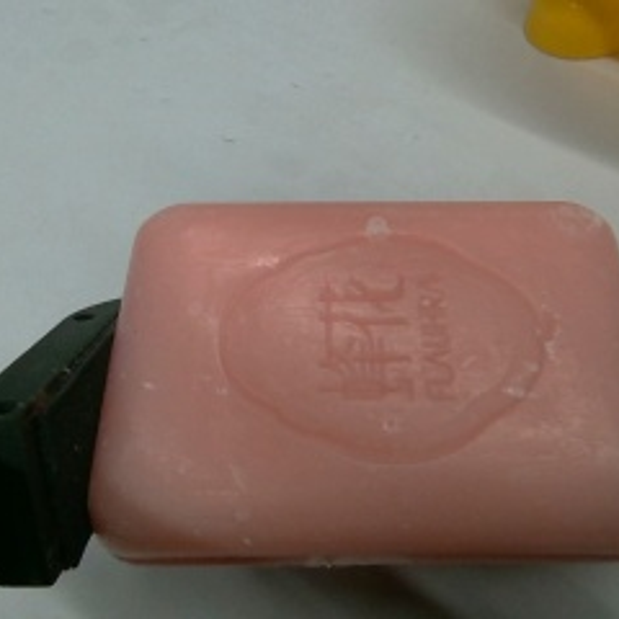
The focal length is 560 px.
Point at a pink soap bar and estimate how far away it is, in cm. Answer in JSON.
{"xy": [385, 380], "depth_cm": 7.0}
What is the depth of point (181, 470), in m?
0.07
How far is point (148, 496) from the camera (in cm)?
6.6
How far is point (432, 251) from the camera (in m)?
0.08
